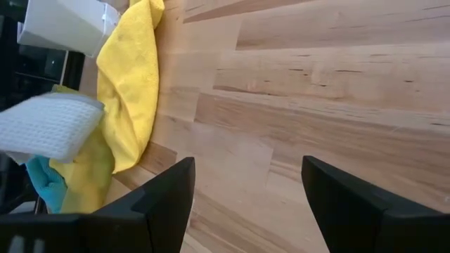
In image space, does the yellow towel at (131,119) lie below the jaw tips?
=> No.
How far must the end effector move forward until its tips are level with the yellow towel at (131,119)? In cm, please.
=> Approximately 22.6cm.
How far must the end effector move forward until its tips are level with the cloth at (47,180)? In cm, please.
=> Approximately 22.2cm.
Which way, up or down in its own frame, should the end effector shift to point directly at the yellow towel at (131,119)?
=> It's down.
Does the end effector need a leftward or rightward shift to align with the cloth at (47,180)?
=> The cloth at (47,180)? left.
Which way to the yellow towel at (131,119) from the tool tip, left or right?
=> Going by the photo, left.
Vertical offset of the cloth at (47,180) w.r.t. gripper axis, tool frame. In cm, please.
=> Target offset 15.6cm down.
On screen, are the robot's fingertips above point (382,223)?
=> Yes.
